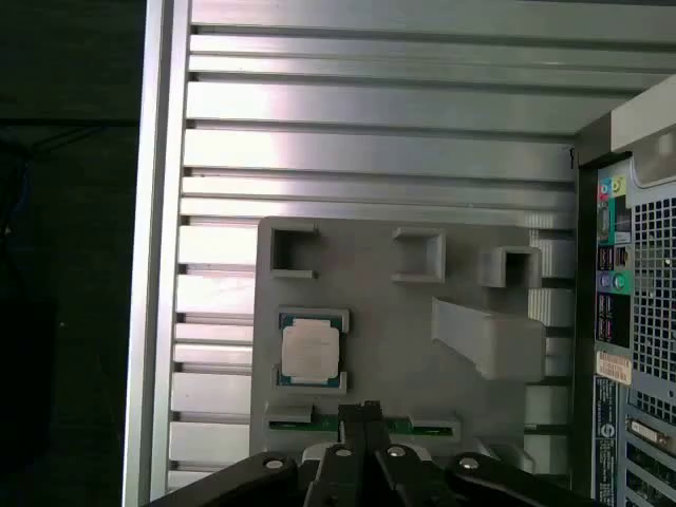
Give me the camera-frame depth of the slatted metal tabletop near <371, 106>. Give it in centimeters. Its depth is about 34.5 cm.
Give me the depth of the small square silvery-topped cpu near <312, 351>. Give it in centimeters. Its depth is about 31.9 cm.
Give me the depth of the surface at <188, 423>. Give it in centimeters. Its depth is about 33.8 cm.
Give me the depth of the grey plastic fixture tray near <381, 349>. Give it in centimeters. Its depth is about 33.2 cm.
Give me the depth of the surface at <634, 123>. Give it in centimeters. Its depth is about 26.5 cm.
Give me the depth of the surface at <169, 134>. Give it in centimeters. Its depth is about 34.4 cm.
